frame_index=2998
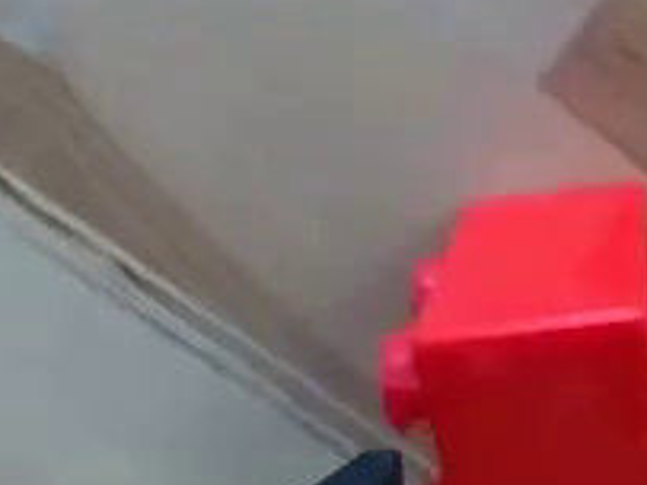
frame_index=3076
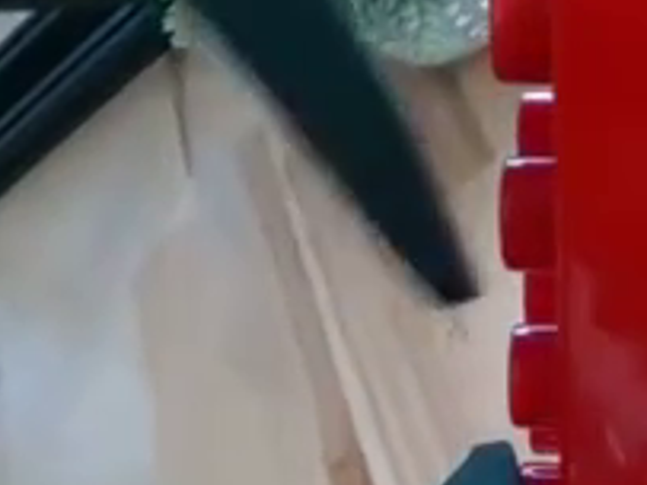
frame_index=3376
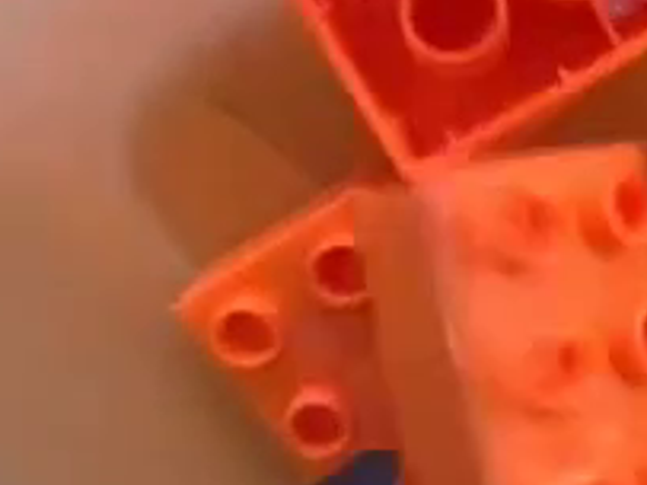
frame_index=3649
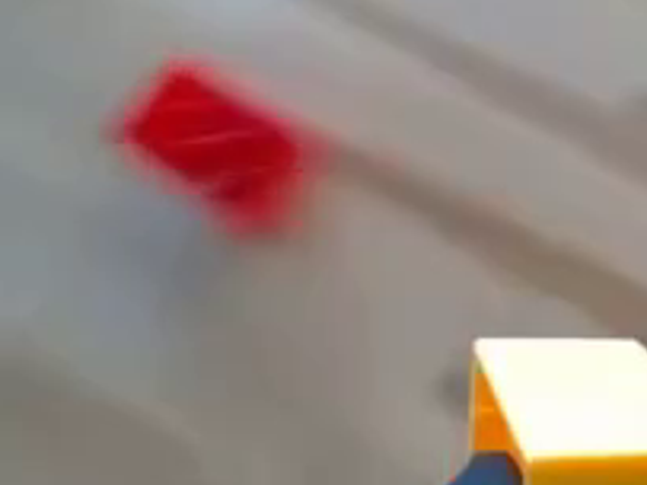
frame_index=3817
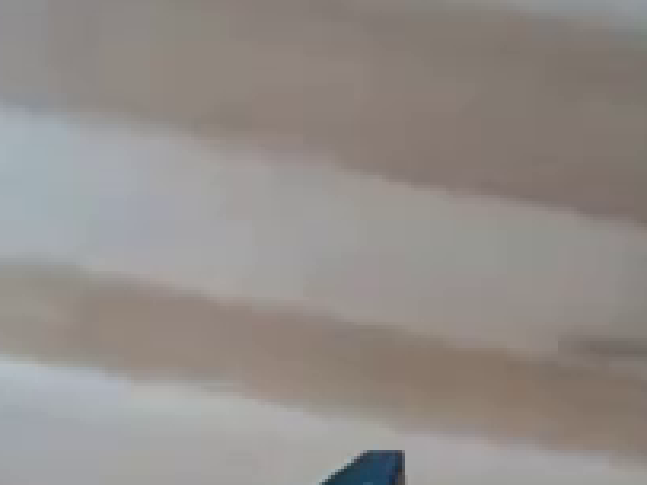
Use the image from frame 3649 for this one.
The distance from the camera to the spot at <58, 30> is 347 mm.
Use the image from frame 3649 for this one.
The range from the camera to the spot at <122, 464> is 303 mm.
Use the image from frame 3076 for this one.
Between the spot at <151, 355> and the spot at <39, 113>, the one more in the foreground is the spot at <151, 355>.
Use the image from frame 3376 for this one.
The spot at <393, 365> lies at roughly 123 mm from the camera.
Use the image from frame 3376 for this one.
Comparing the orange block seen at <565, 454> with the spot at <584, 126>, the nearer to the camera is the orange block seen at <565, 454>.
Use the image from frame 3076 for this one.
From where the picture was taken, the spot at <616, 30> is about 70 mm away.
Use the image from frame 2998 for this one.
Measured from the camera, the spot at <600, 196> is 102 mm away.
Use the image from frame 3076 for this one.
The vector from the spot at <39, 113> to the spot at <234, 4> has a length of 476 mm.
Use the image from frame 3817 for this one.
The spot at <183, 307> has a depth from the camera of 194 mm.
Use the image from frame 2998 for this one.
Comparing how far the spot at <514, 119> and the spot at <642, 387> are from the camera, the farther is the spot at <514, 119>.
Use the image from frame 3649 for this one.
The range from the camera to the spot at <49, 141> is 337 mm.
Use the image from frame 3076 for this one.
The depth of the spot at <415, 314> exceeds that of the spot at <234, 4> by 272 mm.
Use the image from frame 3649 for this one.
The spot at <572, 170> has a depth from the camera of 298 mm.
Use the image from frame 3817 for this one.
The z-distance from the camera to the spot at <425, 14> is 183 mm.
